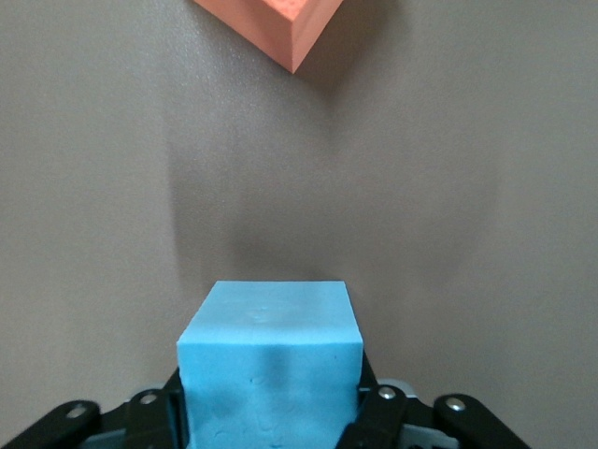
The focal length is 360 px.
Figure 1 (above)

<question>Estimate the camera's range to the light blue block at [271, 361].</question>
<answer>11.4 centimeters.</answer>
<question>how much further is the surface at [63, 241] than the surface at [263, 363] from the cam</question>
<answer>5.3 centimeters.</answer>
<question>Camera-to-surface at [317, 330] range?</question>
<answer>12.0 centimeters.</answer>
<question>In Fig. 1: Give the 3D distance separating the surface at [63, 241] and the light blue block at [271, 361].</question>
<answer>12.0 centimeters.</answer>
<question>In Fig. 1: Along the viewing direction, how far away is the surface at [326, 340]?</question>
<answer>11.5 centimeters.</answer>
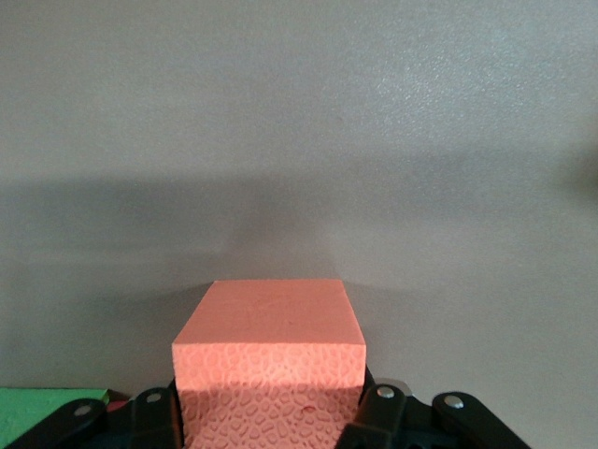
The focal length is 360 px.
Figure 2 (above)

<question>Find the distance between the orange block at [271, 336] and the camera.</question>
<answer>11.5 centimeters.</answer>
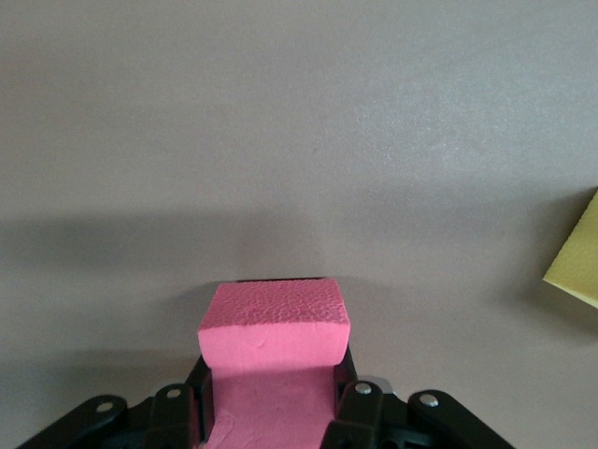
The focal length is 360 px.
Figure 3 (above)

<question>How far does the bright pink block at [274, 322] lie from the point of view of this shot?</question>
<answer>13.0 centimeters.</answer>
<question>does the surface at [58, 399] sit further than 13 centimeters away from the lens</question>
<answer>Yes.</answer>
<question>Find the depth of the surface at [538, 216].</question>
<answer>19.5 centimeters.</answer>
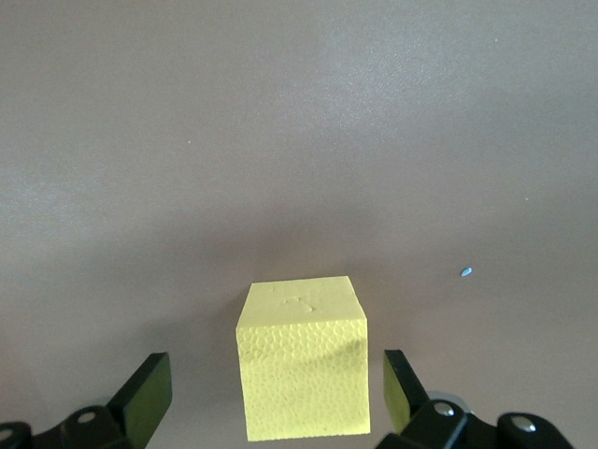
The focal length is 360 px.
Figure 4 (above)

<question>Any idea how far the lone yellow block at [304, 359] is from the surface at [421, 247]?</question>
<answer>10.3 centimeters.</answer>
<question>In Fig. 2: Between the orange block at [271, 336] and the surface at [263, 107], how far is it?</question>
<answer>9.1 centimeters.</answer>
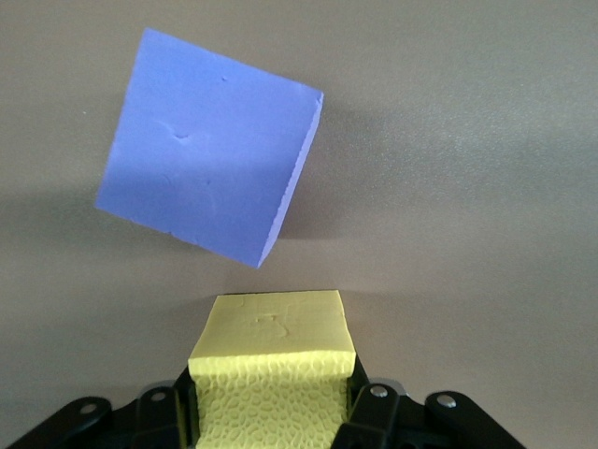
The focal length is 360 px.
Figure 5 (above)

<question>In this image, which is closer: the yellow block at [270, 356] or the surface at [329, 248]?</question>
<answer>The yellow block at [270, 356].</answer>
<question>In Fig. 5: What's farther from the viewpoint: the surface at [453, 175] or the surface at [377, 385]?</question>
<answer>The surface at [453, 175].</answer>
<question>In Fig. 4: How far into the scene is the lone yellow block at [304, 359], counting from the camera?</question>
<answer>16.3 centimeters.</answer>
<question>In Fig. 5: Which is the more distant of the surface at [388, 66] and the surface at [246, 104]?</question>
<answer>The surface at [388, 66].</answer>
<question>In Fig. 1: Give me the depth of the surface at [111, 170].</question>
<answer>16.2 centimeters.</answer>
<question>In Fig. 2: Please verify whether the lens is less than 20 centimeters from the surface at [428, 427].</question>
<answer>Yes.</answer>
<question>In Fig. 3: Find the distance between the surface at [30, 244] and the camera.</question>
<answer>19.5 centimeters.</answer>
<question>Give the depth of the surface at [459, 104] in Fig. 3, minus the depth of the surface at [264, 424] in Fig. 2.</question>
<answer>7.1 centimeters.</answer>
